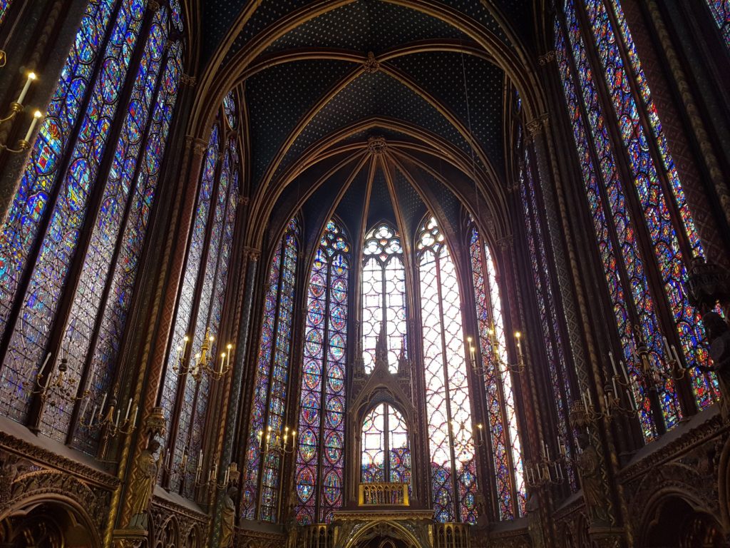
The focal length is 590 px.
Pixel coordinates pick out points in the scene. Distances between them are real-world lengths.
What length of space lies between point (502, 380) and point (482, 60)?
33.8 feet

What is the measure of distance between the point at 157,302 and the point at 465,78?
483 inches

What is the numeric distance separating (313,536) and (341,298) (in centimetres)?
1015

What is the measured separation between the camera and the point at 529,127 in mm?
14742

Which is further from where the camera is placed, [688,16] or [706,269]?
[688,16]

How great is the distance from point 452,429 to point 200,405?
9.01 meters

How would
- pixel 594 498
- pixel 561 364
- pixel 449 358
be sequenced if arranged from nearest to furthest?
pixel 594 498 < pixel 561 364 < pixel 449 358

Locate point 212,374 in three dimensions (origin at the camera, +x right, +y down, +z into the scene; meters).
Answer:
(-4.13, 2.70, 16.03)

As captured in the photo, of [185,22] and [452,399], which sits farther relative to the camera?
[452,399]

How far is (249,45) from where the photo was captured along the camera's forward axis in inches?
660

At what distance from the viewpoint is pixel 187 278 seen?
49.2 ft

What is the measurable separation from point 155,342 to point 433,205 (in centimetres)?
1465

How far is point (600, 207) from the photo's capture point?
1187 cm

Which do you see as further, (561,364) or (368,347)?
(368,347)

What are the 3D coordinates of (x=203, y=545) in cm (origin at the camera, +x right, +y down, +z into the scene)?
(-406, 681, 1491)

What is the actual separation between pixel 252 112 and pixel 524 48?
928cm

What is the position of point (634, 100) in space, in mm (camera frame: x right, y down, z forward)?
(4537, -2907, 9984)

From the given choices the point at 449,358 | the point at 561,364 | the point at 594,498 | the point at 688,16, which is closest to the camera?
the point at 688,16

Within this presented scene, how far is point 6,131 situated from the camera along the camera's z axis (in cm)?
723

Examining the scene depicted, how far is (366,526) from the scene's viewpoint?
1702 centimetres

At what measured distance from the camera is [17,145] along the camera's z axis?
7453mm

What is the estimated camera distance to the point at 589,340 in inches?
448

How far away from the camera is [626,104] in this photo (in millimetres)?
10547
